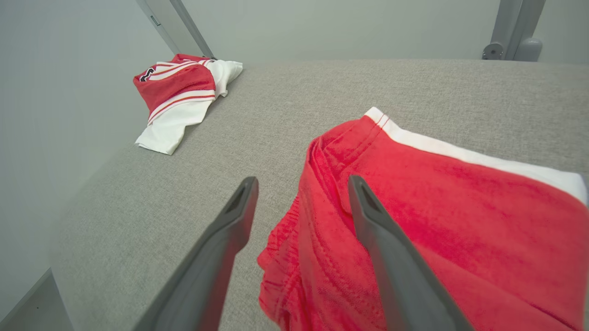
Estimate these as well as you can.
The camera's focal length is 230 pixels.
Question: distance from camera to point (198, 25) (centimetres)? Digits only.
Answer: 81.1

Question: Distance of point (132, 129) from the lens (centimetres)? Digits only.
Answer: 73.1

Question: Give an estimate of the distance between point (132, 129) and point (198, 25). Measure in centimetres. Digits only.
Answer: 43.9

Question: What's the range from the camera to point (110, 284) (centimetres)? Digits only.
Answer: 22.0

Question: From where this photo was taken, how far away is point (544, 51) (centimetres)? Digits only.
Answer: 35.4

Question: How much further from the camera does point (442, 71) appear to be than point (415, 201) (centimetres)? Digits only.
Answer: 9.1

